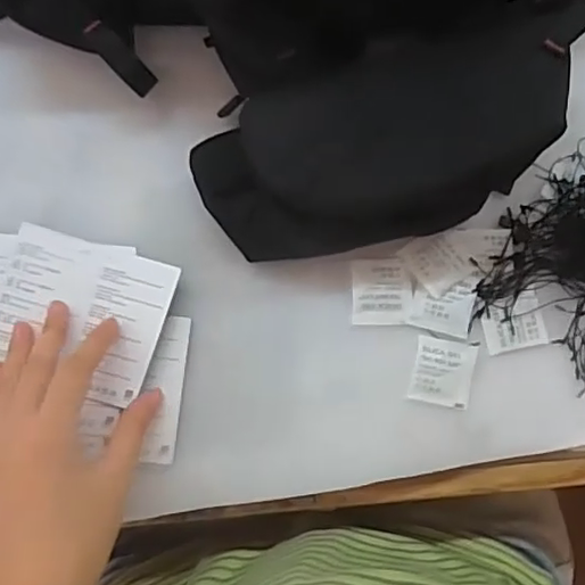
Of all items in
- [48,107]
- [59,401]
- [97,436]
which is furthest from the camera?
[48,107]

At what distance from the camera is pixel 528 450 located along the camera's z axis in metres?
0.410

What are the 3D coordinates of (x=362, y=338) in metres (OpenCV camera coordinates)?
(0.046, 0.030, 0.420)

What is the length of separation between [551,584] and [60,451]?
343mm

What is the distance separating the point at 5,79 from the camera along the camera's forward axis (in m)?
0.451

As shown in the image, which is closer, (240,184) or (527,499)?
(240,184)

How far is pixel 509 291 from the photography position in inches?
16.63

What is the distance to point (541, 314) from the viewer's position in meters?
0.421

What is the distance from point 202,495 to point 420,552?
0.472 ft

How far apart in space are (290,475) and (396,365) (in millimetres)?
95

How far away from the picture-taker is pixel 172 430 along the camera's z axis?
16.39 inches

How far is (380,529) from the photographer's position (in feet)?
1.486

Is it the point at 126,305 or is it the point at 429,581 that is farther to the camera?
the point at 126,305

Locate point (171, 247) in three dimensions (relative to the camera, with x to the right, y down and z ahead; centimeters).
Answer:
(-7.3, -2.7, 43.2)

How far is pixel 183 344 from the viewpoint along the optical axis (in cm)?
42.3

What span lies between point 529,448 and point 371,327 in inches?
5.10

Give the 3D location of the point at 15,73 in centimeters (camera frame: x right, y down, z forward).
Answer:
(-17.0, -13.6, 45.1)

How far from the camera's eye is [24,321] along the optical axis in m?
0.418

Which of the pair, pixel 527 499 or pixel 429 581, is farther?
pixel 527 499

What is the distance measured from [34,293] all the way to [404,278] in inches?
8.92

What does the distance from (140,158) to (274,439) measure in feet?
0.651

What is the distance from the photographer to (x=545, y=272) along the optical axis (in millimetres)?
421

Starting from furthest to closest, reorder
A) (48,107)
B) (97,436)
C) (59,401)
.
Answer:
(48,107), (97,436), (59,401)
